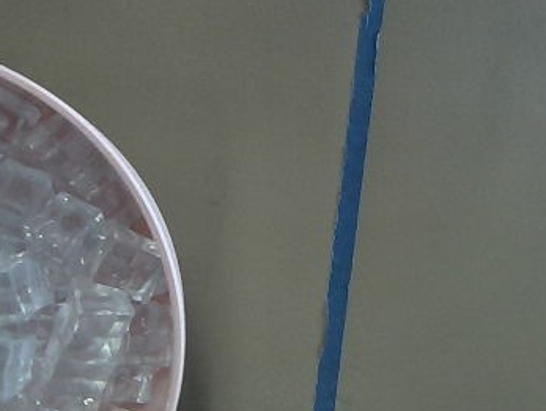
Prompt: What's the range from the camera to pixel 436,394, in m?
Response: 0.342

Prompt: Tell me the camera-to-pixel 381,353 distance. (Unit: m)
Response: 0.343

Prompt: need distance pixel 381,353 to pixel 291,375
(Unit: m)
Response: 0.044

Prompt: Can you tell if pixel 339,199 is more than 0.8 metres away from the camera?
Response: No

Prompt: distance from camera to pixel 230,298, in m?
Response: 0.346

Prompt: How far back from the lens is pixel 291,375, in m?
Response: 0.347

